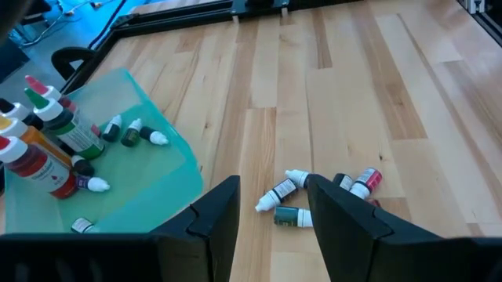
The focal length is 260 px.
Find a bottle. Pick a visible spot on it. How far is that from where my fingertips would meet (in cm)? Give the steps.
Where the fingertips would meet: at (276, 187), depth ≈ 11.0 cm
Bottle: at (27, 160), depth ≈ 28.2 cm
Forward = object depth − fingertip depth = 28.2 − 11.0 = 17.2 cm
Right of the fingertips ≈ -26.3 cm
Down from the fingertips ≈ 0.1 cm
Straight-line distance = √(forward² + right² + down²) = √(17.2² + (-26.3)² + 0.1²) = 31.4 cm
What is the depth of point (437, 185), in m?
0.254
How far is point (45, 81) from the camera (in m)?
2.312
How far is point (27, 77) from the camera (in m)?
0.314
